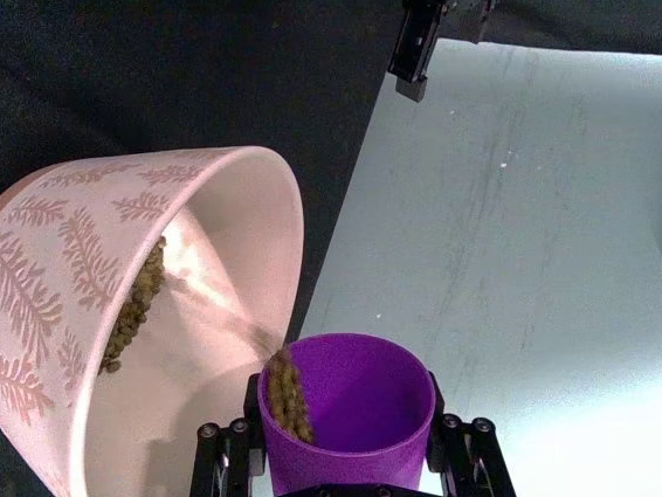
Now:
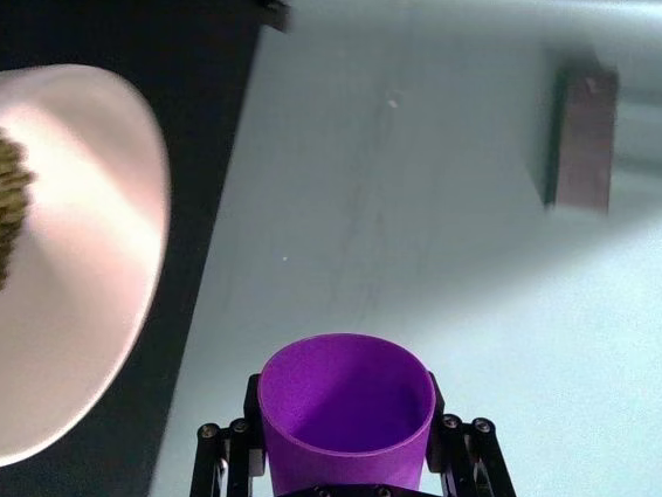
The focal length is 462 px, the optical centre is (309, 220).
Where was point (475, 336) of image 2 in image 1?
[588, 430]
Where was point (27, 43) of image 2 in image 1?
[188, 112]
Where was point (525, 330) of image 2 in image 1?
[653, 433]
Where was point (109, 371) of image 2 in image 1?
hidden
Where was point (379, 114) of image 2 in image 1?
[488, 175]
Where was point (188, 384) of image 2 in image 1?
hidden
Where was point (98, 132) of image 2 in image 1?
[249, 203]
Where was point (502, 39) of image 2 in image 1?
[632, 104]
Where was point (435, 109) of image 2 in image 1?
[551, 174]
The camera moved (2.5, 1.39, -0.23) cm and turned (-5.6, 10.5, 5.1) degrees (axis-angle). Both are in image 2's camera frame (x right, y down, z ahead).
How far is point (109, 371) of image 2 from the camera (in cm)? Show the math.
Match in image 1: hidden, so can't triangulate
Depth by eye ≈ 19.9 cm
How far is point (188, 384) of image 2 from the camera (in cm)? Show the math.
Match in image 1: hidden, so can't triangulate
Depth by eye ≈ 80.3 cm
